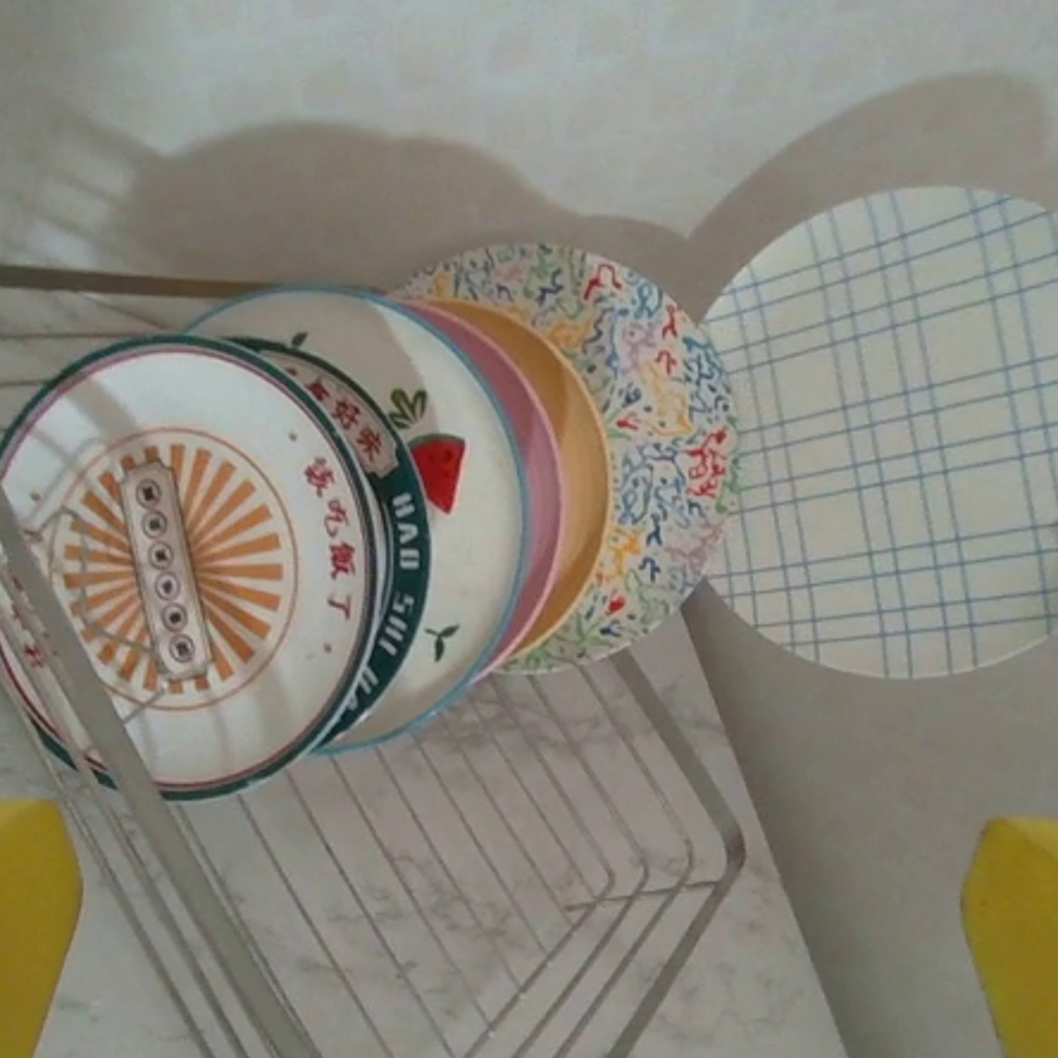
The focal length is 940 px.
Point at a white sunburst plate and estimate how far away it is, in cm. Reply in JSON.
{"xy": [187, 494], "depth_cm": 37.0}
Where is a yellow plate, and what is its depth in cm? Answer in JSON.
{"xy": [556, 382], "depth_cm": 44.7}
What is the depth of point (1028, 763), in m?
0.712
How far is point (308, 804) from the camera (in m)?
0.475
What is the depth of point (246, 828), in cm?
44.2
